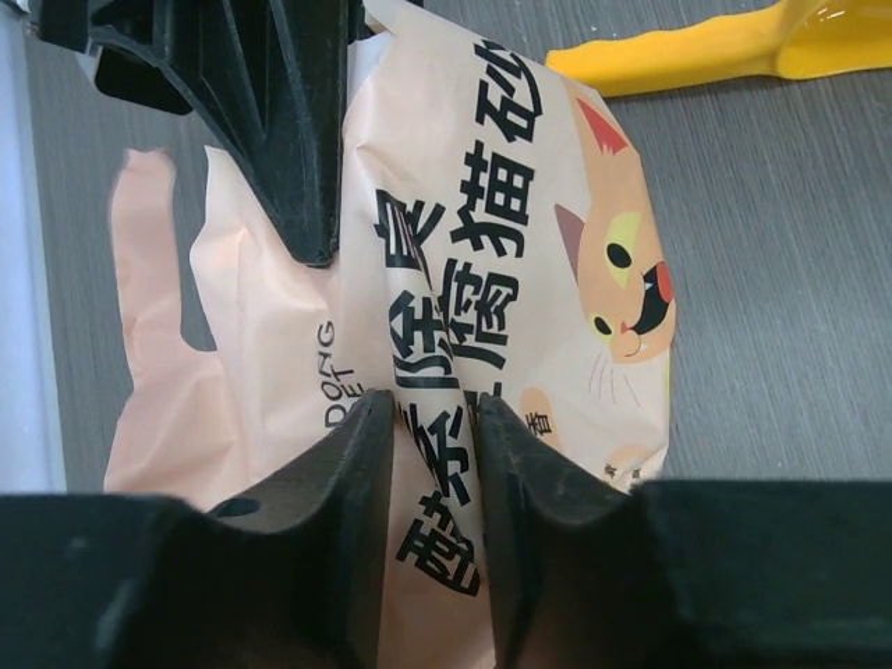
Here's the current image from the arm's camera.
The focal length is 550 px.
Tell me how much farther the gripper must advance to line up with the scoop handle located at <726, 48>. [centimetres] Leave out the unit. 18.7
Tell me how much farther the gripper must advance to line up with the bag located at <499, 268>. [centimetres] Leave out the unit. 3.0
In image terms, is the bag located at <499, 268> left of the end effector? No.
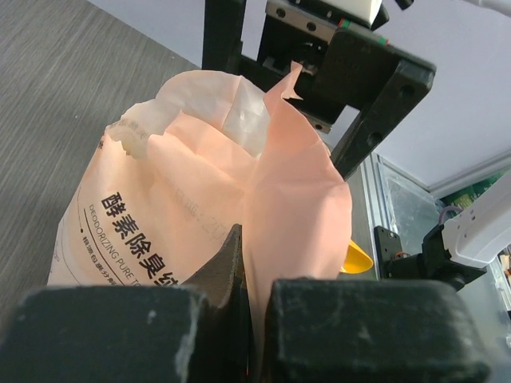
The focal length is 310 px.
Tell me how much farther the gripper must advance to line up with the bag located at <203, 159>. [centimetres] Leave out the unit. 3.1
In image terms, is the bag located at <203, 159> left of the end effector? Yes.
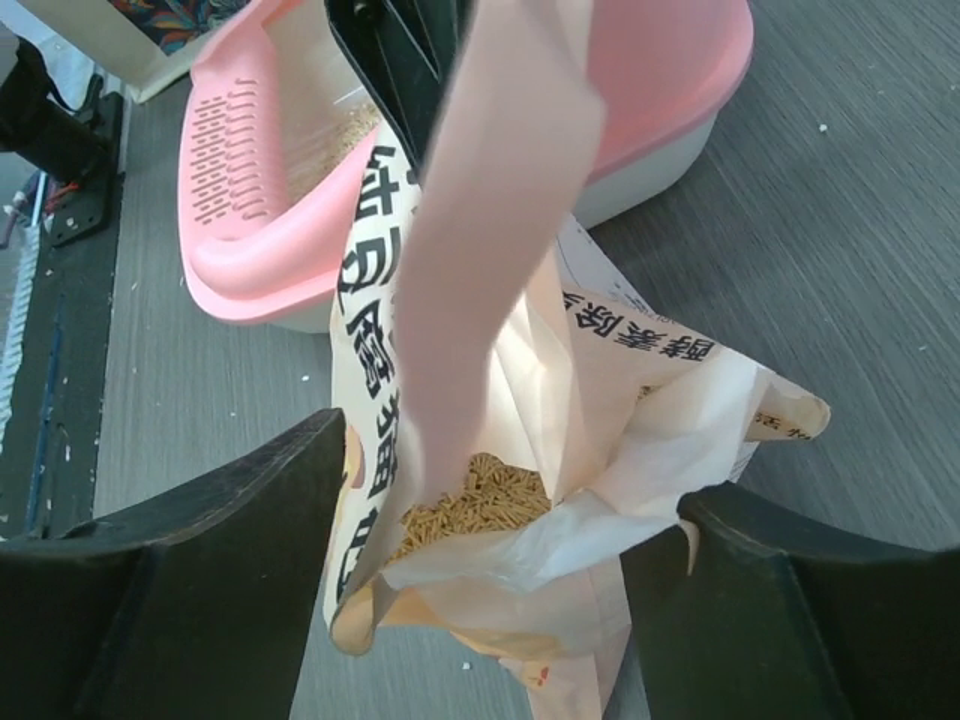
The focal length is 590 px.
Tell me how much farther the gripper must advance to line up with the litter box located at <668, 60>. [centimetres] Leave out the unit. 19.9
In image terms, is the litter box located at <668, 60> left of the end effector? No.
